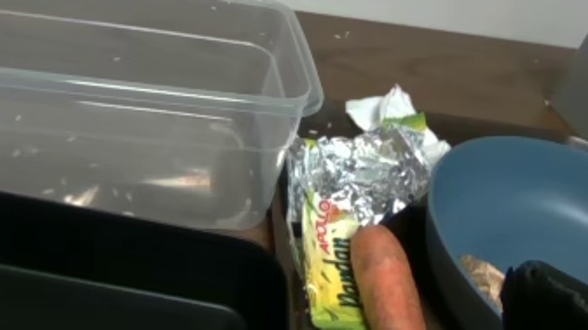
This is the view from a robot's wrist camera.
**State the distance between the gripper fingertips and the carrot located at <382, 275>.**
Looks like 21.8 cm.

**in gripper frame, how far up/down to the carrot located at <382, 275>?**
Shift 14.0 cm down.

